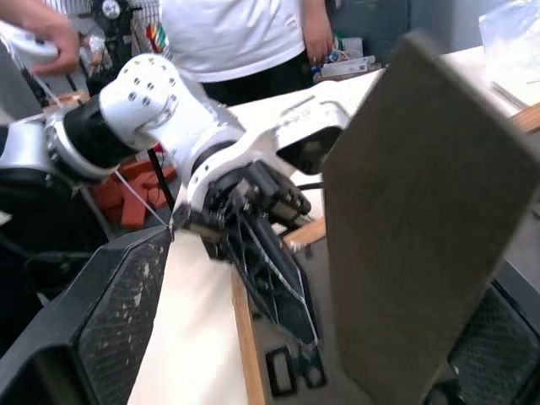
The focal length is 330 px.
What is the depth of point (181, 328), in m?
0.263
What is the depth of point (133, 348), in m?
0.071
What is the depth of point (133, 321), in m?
0.071
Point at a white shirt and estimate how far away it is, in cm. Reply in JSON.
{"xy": [222, 40], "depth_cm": 83.6}
